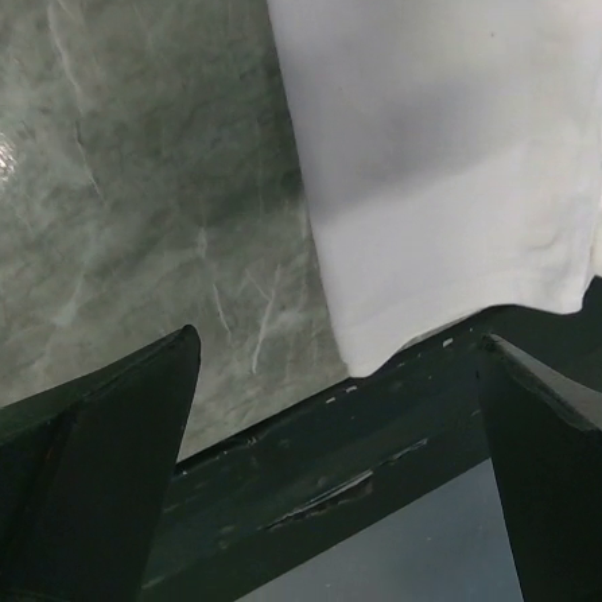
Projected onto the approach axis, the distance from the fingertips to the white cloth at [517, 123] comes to 9.7 cm.
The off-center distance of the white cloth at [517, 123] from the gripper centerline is 6.7 cm right.
